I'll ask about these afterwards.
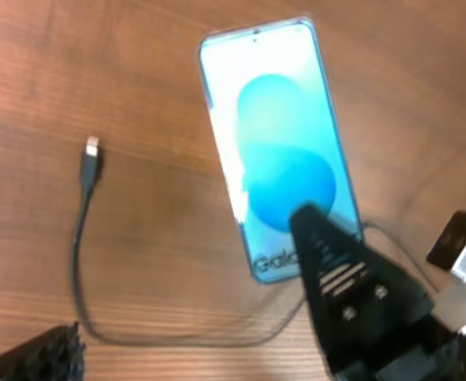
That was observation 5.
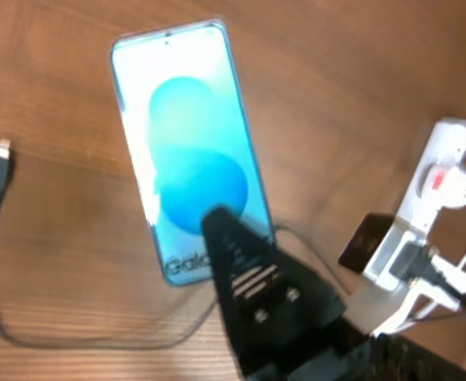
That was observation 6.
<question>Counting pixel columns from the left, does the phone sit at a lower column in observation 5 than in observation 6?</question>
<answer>no</answer>
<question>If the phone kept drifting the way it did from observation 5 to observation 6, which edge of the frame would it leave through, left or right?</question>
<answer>left</answer>
